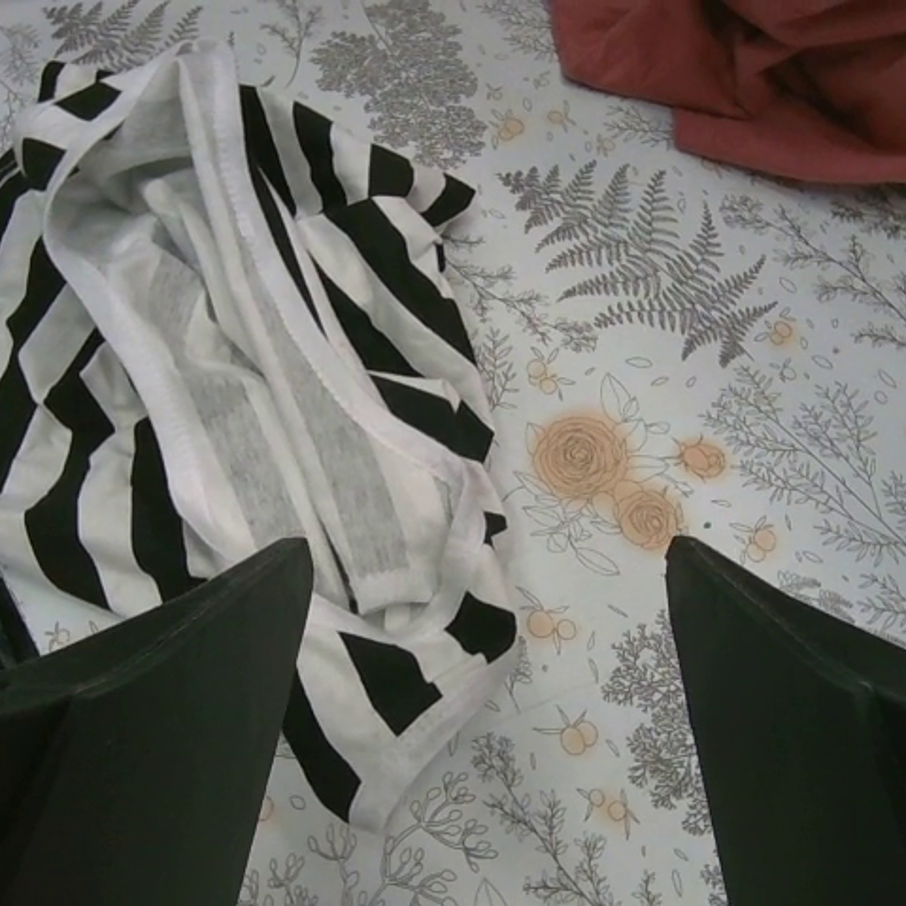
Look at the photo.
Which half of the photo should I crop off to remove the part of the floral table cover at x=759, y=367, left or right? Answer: right
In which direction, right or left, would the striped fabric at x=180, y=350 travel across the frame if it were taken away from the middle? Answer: left
